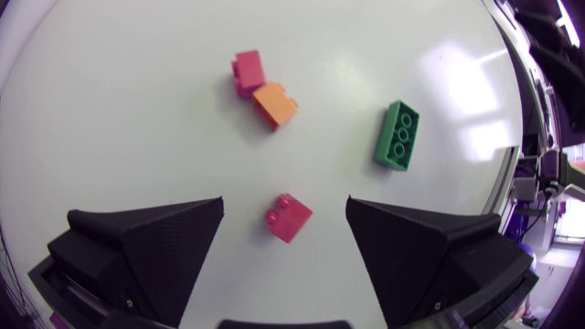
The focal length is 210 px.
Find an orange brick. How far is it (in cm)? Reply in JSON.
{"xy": [273, 103], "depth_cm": 15.2}
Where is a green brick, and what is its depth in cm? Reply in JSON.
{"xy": [397, 134], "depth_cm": 17.8}
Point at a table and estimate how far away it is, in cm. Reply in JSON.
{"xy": [137, 109], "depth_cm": 16.6}
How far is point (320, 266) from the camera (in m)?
0.178
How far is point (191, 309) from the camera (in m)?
0.156
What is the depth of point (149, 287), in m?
0.044
